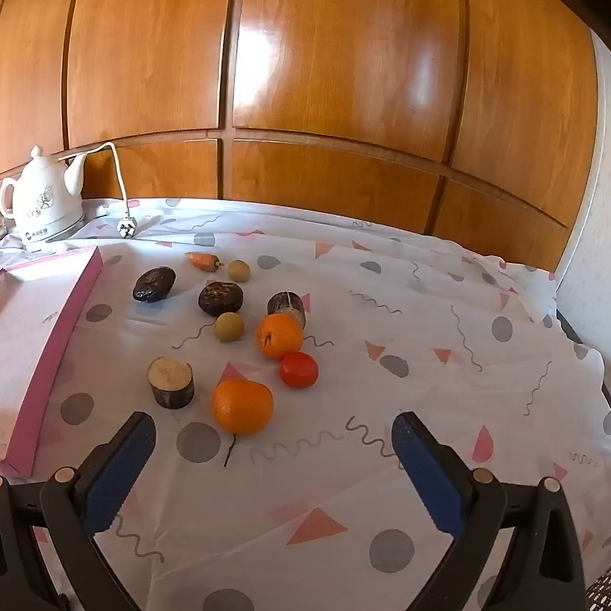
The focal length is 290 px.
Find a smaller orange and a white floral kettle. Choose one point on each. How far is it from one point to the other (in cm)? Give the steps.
Smaller orange: at (278, 333), depth ≈ 23.3 cm
White floral kettle: at (45, 207), depth ≈ 36.2 cm
Offset across the image ≈ 46.6 cm
Depth offset = 36.2 - 23.3 = 12.9 cm
Straight-line distance = √(offset across the image² + depth offset²) = √(46.6² + 12.9²) = 48.4 cm
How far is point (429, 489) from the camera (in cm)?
7.1
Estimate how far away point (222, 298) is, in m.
0.28
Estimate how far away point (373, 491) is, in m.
0.16
